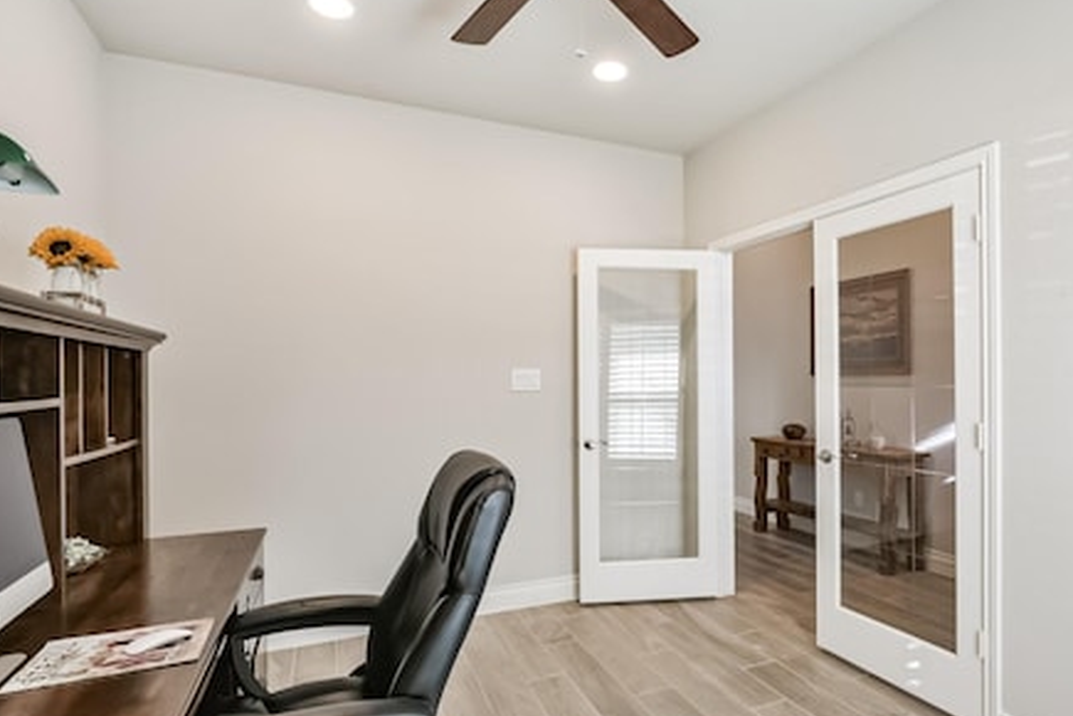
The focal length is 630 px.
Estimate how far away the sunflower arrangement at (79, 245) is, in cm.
189.3
